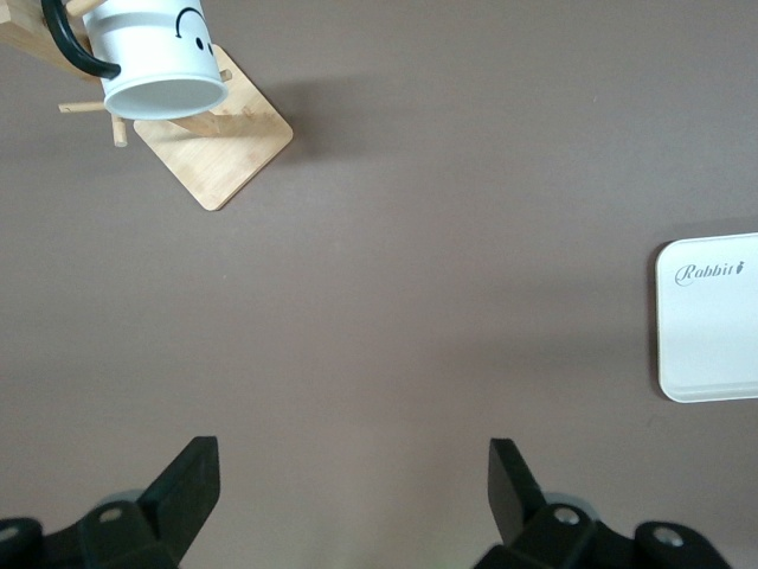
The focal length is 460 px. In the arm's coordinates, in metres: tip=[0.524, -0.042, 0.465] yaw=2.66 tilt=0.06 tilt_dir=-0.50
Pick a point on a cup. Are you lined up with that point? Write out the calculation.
Cup: pixel (155, 61)
Where the gripper would land: (396, 304)
Error right in the picture: about -0.161 m
Error up in the picture: about 0.217 m
Picture right, in the arm's axes = (cos(yaw), sin(yaw)) = (cos(2.66), sin(2.66)) = (-0.886, 0.463)
Picture up, in the arm's axes = (-sin(yaw), cos(yaw)) = (-0.463, -0.886)
Move = error right * picture right + error up * picture up = -0.161 * (-0.886, 0.463) + 0.217 * (-0.463, -0.886) = (0.042, -0.267) m
New position = tip + move = (0.524, -0.042) + (0.042, -0.267) = (0.566, -0.309) m
Length of the move = sqrt(0.042^2 + (-0.267)^2) = 0.270 m
Lined up (within 0.02 m)? 0.270 >= 0.02, so no
